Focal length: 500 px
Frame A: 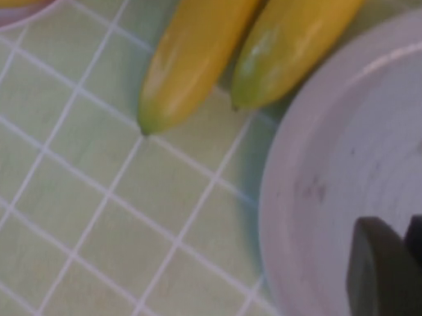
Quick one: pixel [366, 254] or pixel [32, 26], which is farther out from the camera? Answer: My answer is pixel [32, 26].
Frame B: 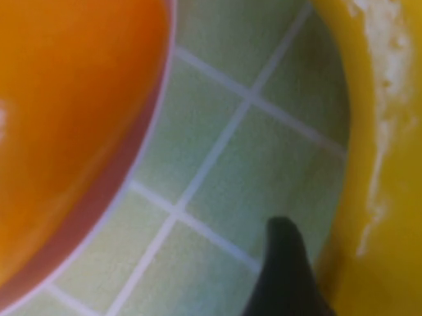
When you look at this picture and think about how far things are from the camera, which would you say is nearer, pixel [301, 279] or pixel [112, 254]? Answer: The nearer one is pixel [301, 279].
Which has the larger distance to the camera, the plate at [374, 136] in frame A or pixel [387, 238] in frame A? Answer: The plate at [374, 136] in frame A is the farther one.
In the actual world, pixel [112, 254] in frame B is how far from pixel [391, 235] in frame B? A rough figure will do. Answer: About 9 cm apart.
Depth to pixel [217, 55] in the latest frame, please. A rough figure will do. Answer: Its depth is about 16 cm.
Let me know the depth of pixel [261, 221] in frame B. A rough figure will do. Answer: About 16 cm.
